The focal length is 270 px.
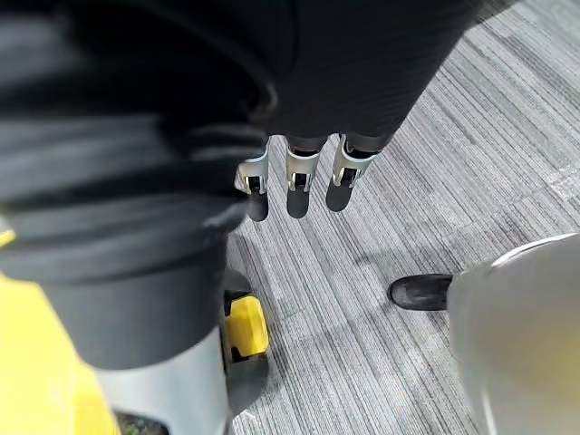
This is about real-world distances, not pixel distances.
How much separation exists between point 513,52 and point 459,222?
427mm

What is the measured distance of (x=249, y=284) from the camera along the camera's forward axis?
2.115ft

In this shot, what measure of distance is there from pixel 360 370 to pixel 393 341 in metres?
0.085

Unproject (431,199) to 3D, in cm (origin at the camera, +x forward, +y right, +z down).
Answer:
(56.8, 31.4, -6.2)

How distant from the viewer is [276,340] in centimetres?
58.8

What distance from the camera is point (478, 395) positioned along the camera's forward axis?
170mm

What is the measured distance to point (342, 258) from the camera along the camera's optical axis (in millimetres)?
589

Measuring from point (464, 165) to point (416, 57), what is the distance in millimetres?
628

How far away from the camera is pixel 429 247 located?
0.545m

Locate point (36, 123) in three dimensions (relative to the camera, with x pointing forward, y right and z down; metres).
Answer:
(0.039, -0.035, -0.015)

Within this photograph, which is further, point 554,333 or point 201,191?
point 554,333

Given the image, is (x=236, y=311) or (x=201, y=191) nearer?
(x=201, y=191)

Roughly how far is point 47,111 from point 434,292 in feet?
1.921

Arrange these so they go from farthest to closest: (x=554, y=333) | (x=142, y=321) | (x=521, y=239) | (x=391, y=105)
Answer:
(x=521, y=239)
(x=554, y=333)
(x=391, y=105)
(x=142, y=321)

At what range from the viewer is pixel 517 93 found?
577mm

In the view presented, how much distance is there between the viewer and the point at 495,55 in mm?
613

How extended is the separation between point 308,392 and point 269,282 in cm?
23.4

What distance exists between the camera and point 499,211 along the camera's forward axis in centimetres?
52.7

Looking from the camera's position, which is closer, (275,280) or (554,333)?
(554,333)

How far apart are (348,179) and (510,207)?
1.818 feet

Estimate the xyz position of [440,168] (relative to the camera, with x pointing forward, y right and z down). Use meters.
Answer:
(0.581, 0.340, -0.131)

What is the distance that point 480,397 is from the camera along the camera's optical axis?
16.8cm

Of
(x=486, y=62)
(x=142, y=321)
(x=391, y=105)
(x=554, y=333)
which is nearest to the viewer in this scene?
(x=142, y=321)
